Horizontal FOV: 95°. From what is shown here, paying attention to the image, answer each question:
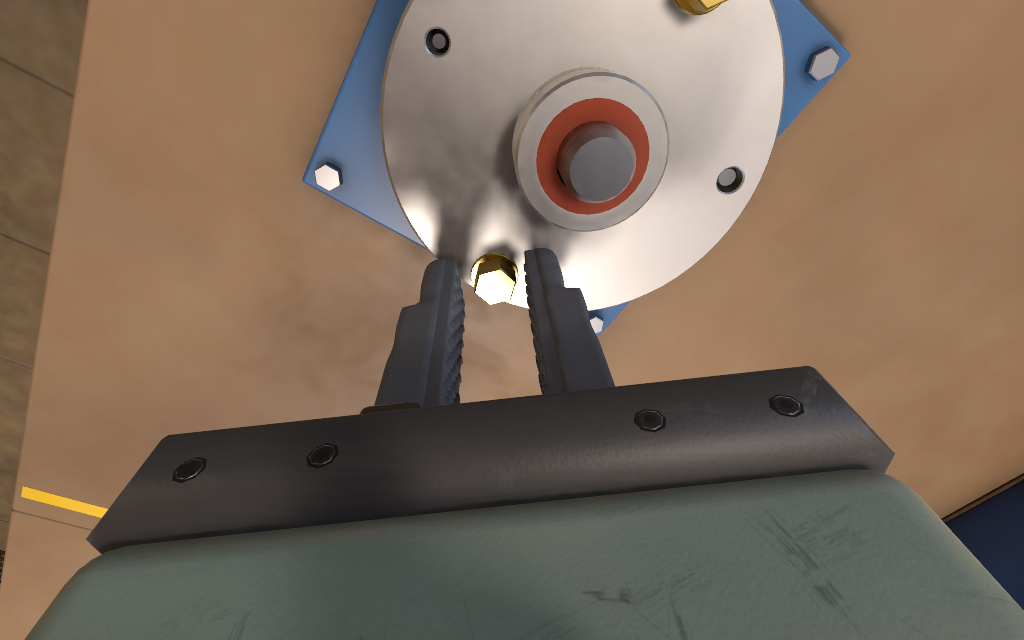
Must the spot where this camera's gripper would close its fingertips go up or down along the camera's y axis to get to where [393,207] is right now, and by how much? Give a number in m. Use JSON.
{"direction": "up", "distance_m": 0.033}

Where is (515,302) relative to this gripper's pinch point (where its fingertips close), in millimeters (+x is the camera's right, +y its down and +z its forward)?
(8, 8, 12)

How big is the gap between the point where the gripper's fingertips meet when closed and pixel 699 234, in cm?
7.4

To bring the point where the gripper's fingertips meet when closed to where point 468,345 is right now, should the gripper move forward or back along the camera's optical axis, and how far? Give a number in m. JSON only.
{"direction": "forward", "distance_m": 0.084}

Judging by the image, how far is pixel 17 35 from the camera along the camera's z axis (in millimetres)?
861

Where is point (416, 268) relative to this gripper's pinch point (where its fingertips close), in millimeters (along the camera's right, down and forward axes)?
(-39, -10, 58)

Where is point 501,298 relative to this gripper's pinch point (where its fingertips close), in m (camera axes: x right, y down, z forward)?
(0.003, 0.007, -0.002)

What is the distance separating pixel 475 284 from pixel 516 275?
0.016 metres

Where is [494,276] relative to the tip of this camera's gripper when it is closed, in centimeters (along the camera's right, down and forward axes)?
(0.1, 0.0, -0.7)

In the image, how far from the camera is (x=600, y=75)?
0.395ft

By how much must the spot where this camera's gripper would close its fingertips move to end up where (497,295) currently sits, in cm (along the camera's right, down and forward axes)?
(0.2, 0.6, -0.3)

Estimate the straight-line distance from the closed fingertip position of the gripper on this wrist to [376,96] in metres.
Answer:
0.081

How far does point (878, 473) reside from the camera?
2.36 inches

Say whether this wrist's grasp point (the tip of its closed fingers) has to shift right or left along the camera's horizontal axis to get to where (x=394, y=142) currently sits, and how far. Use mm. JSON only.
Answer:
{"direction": "left", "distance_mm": 29}

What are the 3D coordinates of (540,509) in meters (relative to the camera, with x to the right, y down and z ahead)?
(0.004, 0.024, 0.060)

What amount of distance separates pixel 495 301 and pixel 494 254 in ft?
0.053

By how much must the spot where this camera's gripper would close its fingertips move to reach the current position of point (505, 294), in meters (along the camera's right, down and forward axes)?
(0.004, 0.005, -0.003)

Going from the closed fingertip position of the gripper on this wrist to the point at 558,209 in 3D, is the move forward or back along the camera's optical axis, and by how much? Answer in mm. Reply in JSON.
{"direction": "back", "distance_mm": 24}

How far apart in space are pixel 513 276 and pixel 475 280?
1.4 centimetres

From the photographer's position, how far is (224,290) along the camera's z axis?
22.2 cm
